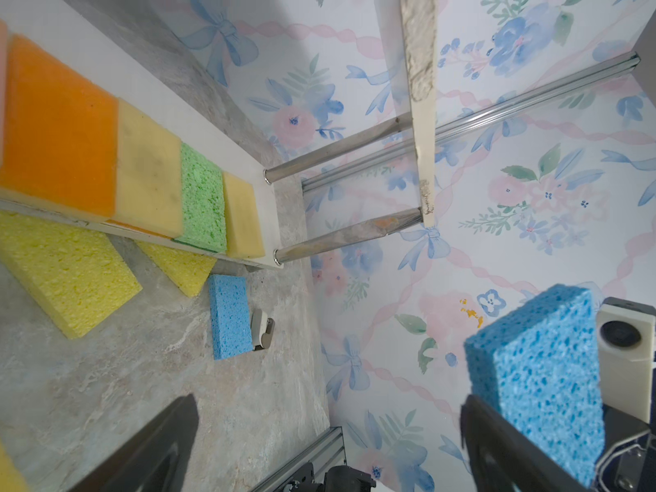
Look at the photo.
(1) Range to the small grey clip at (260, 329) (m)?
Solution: 0.494 meters
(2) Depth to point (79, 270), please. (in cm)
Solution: 26.0 centimeters
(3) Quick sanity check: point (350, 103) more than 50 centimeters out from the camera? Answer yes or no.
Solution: Yes
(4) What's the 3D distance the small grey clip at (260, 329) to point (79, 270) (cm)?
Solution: 28.6 centimeters
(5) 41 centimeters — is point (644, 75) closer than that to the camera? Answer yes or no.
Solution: No
